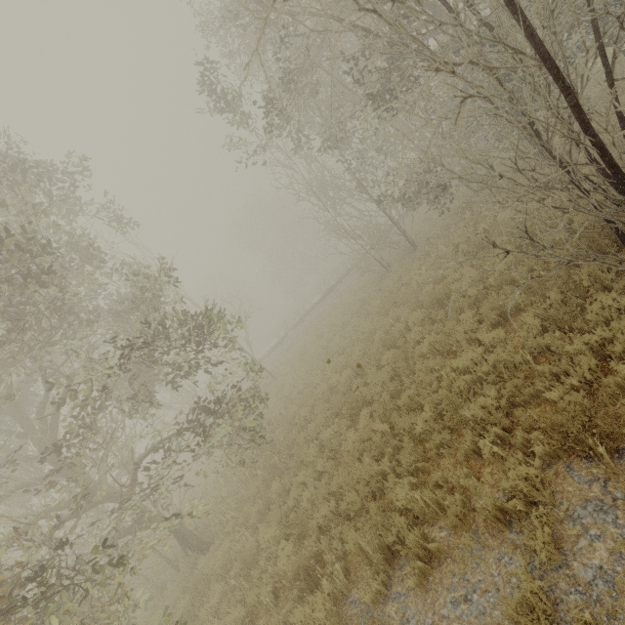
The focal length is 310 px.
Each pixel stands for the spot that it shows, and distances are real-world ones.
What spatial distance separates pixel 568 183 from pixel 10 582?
11.9m

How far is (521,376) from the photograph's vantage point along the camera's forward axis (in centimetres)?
520

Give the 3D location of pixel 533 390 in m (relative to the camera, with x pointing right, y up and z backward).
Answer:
(3.62, -1.27, -5.12)

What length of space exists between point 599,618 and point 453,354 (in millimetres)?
5441

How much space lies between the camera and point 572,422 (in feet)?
12.5

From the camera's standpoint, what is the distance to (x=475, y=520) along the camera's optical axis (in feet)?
14.3

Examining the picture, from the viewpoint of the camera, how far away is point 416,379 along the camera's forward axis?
7.48m

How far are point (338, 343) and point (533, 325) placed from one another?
8.98 m

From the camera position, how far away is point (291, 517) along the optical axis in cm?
699

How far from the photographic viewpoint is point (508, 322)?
6980 mm

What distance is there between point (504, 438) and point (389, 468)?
2.29 meters

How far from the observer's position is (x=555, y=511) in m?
3.68

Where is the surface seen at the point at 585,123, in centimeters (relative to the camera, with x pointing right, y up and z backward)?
(335, 232, -384)

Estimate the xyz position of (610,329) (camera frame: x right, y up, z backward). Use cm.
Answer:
(464, -27, -486)

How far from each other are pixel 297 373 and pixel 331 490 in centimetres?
1059

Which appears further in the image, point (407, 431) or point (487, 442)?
point (407, 431)

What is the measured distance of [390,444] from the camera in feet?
22.3

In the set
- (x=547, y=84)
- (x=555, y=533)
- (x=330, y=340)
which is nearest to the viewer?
(x=555, y=533)

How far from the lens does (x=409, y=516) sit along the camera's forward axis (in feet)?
17.8

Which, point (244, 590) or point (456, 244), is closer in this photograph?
point (244, 590)

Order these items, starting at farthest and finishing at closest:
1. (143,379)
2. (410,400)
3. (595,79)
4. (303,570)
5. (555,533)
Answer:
1. (143,379)
2. (410,400)
3. (303,570)
4. (595,79)
5. (555,533)

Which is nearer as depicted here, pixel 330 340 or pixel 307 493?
pixel 307 493
